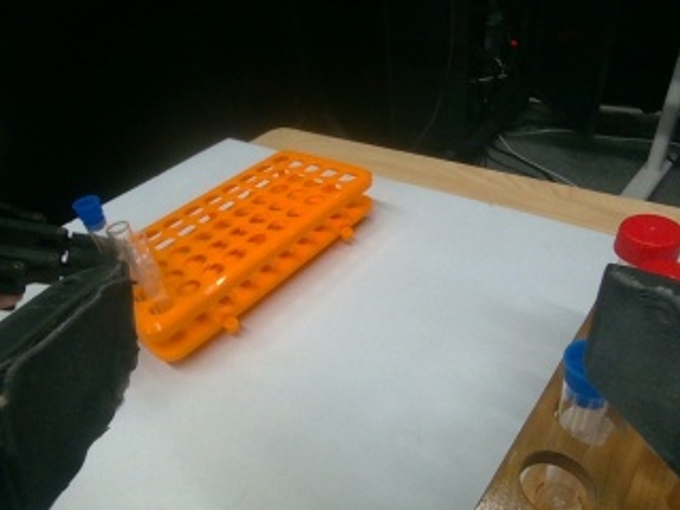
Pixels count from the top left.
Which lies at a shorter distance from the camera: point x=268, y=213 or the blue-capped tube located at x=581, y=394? The blue-capped tube located at x=581, y=394 is closer to the camera.
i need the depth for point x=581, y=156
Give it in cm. About 173.6 centimetres from the camera.
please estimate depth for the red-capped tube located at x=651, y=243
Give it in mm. Roughly 174 millimetres.
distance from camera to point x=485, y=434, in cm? Approximately 26.1 centimetres.
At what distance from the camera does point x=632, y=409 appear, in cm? Roughly 8.1 centimetres from the viewpoint.
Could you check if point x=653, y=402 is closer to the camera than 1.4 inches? No.
